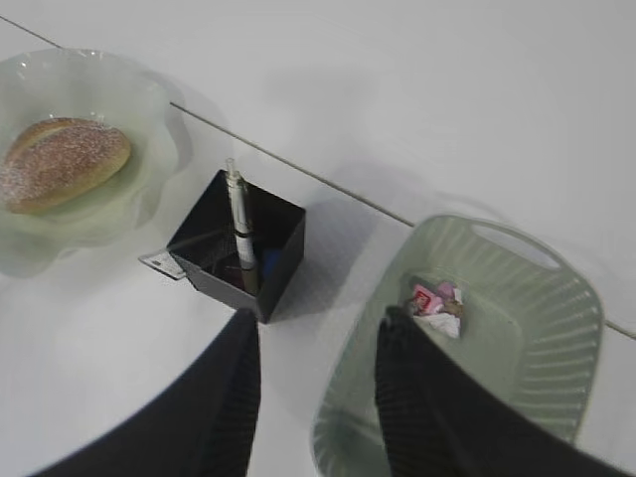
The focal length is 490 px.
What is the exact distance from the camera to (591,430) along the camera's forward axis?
39.6 cm

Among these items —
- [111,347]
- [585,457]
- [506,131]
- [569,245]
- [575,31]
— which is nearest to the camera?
[585,457]

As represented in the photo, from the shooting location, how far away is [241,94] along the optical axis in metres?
0.512

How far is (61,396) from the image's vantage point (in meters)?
0.393

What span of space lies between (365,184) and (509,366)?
0.205 m

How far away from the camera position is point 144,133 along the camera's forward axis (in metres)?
0.467

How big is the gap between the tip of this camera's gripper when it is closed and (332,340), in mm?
306

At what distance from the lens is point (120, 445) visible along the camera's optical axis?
0.217ft

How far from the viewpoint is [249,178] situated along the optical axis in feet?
1.557

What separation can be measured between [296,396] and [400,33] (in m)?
0.397

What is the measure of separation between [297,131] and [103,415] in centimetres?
30.6

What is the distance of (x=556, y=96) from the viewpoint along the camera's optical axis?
0.520 metres

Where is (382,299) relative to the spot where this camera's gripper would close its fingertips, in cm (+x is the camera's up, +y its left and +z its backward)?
(-4.1, -5.3, -28.3)

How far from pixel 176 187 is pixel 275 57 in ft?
0.596

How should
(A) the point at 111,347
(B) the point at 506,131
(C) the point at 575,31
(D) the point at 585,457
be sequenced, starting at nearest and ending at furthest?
1. (D) the point at 585,457
2. (A) the point at 111,347
3. (B) the point at 506,131
4. (C) the point at 575,31

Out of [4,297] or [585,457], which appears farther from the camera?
[4,297]

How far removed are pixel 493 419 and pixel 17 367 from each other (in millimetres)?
435

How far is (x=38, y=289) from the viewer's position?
0.425 m

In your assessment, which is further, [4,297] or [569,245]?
[569,245]

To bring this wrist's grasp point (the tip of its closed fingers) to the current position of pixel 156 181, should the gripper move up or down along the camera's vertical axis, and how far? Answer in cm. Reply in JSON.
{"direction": "up", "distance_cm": 6.0}

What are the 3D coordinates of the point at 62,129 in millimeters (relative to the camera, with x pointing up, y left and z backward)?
(76, 217, -415)

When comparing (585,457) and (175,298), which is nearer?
(585,457)

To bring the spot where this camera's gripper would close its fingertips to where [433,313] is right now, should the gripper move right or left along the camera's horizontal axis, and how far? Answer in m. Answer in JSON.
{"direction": "right", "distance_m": 0.094}

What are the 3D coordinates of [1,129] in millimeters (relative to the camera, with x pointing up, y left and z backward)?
(84, 297, -459)

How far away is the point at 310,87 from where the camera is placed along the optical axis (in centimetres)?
51.7

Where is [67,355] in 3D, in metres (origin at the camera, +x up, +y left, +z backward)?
(-0.112, 0.208, -0.405)

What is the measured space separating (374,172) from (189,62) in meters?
0.233
